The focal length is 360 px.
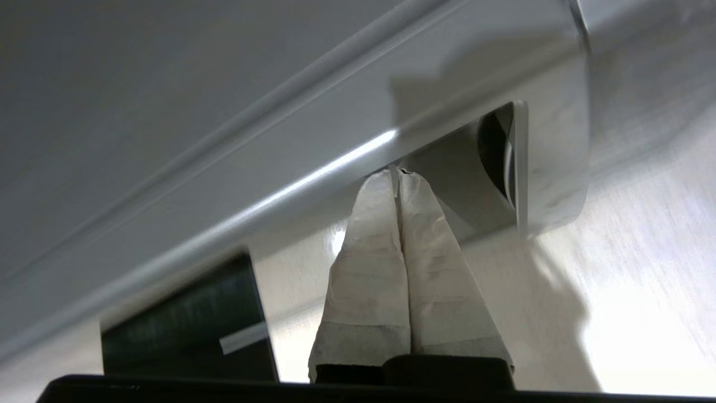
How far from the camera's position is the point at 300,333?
399 millimetres

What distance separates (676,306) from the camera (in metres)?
0.274

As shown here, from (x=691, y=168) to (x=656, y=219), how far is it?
4.7 centimetres

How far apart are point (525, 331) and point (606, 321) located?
63 millimetres

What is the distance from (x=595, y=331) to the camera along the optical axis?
0.963 feet

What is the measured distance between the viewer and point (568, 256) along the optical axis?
0.311 m

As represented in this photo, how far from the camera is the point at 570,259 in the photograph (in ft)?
1.016

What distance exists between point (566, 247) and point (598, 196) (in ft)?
0.166

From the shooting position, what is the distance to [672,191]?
287 millimetres

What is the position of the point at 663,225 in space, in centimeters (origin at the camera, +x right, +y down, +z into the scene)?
(24.3, 1.7, 28.6)

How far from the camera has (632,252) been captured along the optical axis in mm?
291

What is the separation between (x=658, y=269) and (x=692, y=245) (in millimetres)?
29

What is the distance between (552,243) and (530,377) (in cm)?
11.7

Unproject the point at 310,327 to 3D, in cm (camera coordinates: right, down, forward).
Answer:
(-5.4, 13.5, 39.3)

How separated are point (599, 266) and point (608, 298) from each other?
0.026 metres

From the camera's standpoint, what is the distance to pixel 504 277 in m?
0.331

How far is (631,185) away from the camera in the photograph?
0.299m

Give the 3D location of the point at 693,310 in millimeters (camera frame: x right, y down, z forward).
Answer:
(251, 80, 269)
